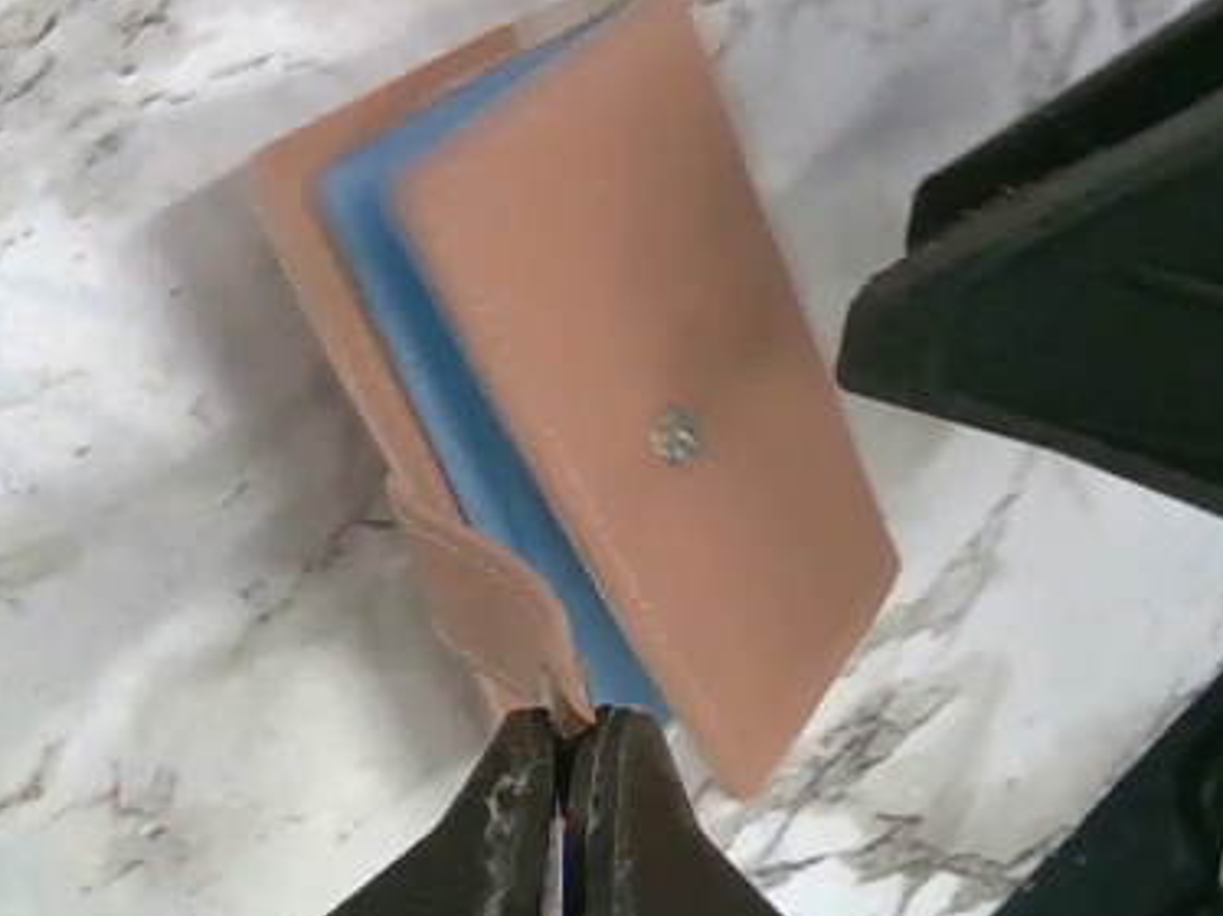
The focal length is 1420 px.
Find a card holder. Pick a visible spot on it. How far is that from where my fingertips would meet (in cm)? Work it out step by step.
Where the fingertips would meet: at (585, 743), depth: about 14.9 cm
Card holder: at (511, 211), depth: about 17.5 cm
Ahead = object depth - fingertip depth = 17.5 - 14.9 = 2.6 cm
Right of the fingertips: about -1.0 cm
Down from the fingertips: about -6.2 cm
Straight-line distance = sqrt(ahead^2 + right^2 + down^2) = sqrt(2.6^2 + (-1.0)^2 + (-6.2)^2) = 6.8 cm
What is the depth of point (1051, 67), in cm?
27.0
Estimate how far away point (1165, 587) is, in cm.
32.2
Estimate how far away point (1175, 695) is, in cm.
33.3
